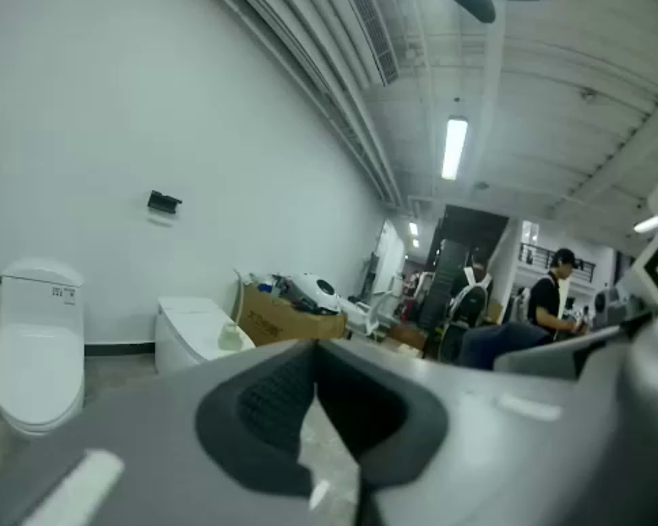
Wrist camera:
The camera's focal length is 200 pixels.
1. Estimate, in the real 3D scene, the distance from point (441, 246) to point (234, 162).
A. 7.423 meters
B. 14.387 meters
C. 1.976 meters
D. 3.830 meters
D.
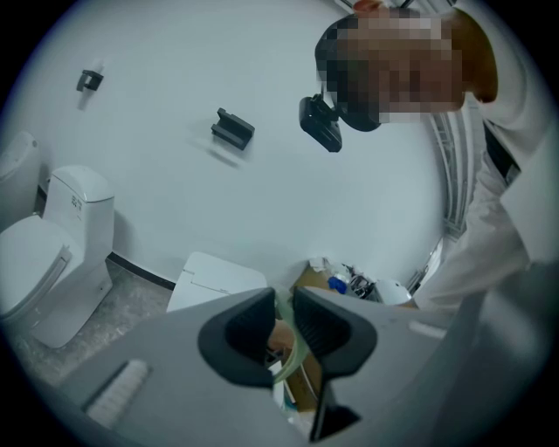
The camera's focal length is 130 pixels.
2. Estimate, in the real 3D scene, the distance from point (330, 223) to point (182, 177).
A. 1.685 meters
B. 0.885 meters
B.
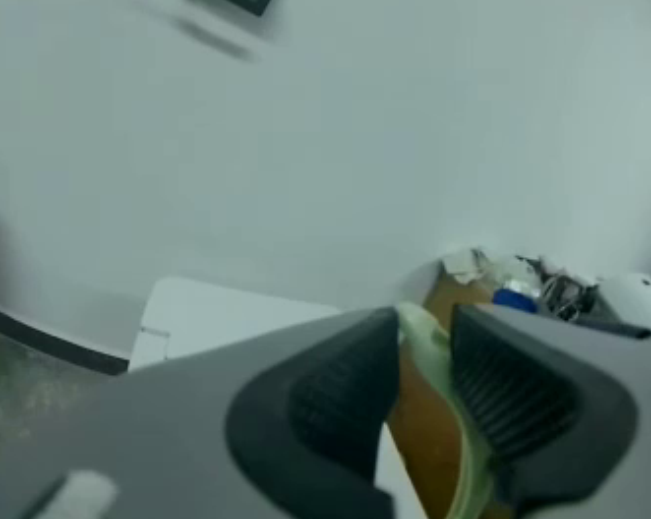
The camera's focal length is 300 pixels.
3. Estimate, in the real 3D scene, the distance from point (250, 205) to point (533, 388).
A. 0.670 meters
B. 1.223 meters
A.
